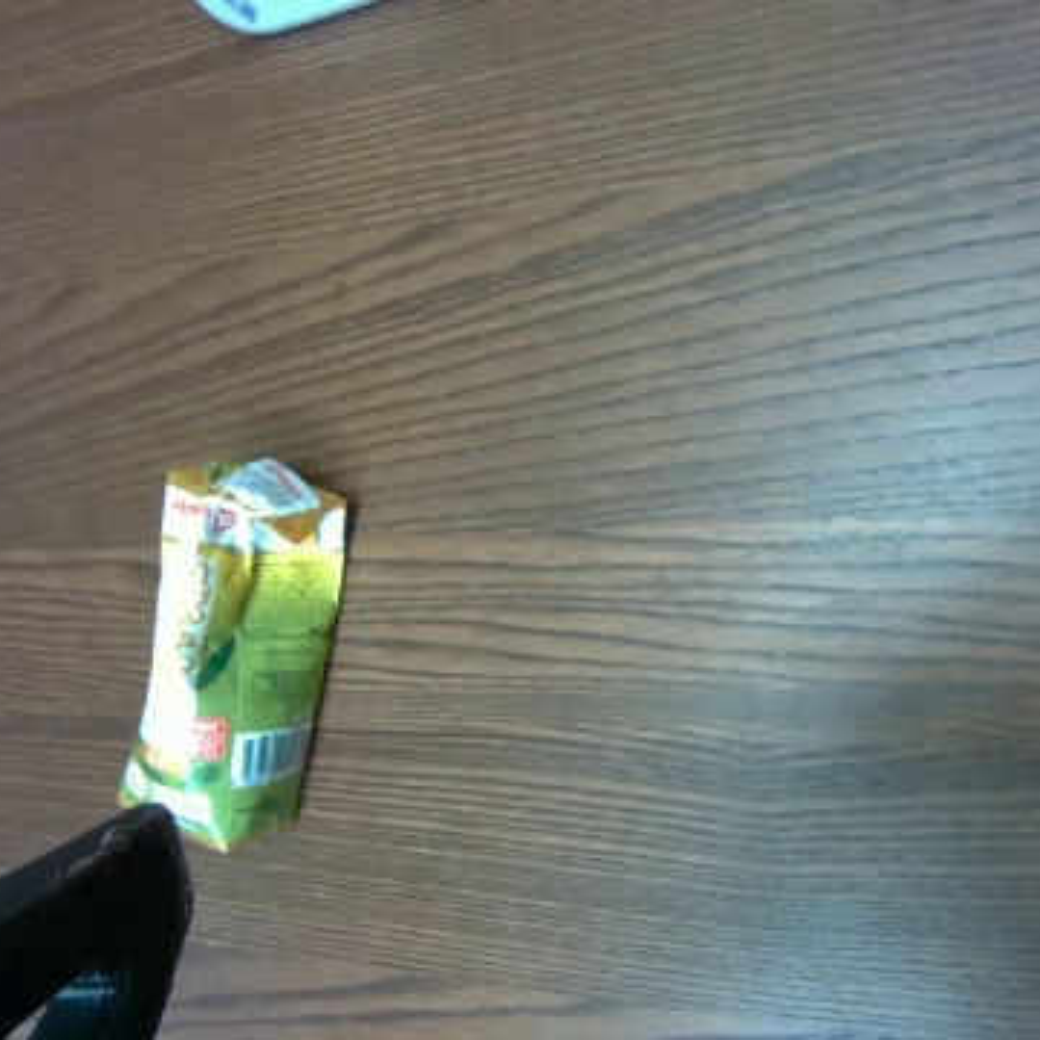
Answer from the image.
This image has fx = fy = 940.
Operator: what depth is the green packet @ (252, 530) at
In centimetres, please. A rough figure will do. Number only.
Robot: 33
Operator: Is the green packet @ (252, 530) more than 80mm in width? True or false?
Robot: false
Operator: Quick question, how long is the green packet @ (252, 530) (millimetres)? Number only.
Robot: 138
